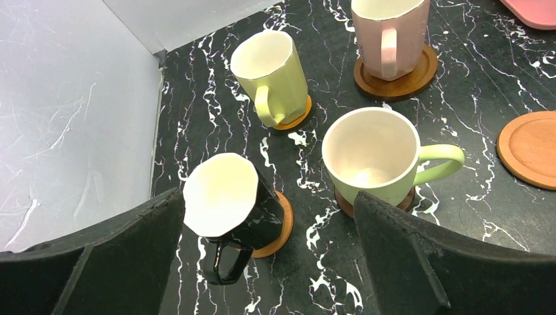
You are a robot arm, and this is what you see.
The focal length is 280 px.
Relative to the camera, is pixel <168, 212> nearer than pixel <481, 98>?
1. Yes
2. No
1
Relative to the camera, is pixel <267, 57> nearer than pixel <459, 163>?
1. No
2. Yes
1
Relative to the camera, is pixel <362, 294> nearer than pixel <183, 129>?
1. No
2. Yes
2
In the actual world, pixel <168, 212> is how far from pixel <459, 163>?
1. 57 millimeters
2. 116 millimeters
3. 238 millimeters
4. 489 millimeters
3
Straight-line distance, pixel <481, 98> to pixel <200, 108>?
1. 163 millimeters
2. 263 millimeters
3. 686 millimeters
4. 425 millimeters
4
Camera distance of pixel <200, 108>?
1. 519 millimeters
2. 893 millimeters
1
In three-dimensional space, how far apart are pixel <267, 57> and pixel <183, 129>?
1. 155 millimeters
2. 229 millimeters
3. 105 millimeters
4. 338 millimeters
2
